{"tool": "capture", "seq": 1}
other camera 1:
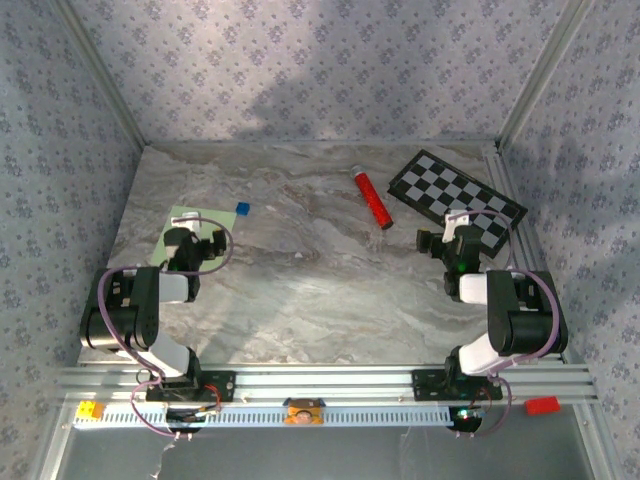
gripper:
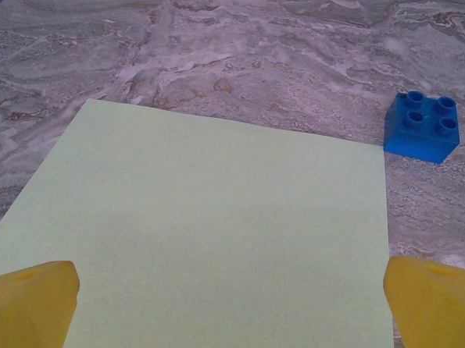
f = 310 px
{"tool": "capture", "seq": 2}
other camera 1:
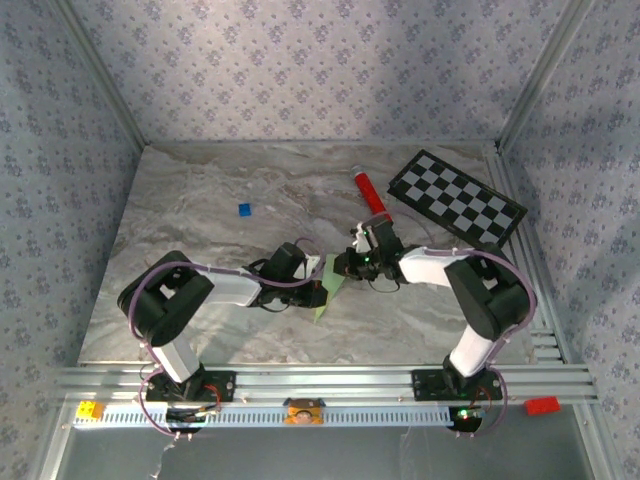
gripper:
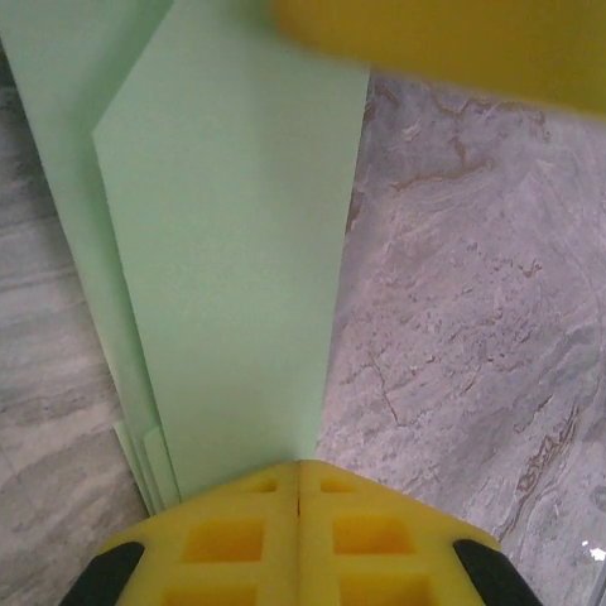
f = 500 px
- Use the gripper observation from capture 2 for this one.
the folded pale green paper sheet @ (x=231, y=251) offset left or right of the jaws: Left 0.01m
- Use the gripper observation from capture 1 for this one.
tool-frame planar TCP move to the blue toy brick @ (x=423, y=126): Right 0.11m; up 0.02m
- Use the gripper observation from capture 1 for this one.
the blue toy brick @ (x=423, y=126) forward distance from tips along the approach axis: 0.09m
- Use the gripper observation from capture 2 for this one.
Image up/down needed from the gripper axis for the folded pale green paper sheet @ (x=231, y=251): Up
